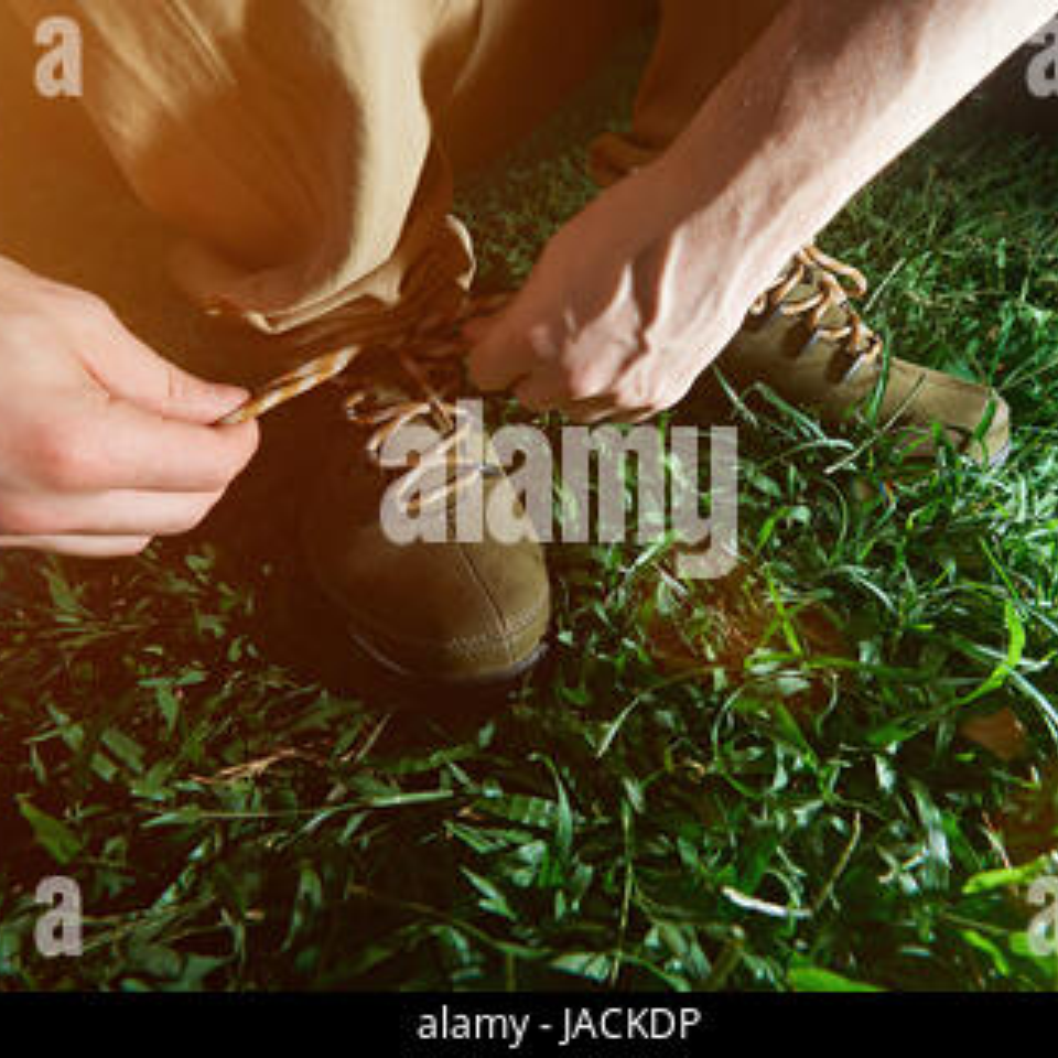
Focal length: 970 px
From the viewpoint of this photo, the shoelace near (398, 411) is 47.1 cm away.
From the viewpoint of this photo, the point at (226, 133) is 36.6 cm away.
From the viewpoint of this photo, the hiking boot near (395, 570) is 44.7 cm away.
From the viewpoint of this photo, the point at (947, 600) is 47.0 cm away.
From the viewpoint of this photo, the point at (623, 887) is 39.2 cm away.
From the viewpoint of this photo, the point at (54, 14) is 33.7 cm away.
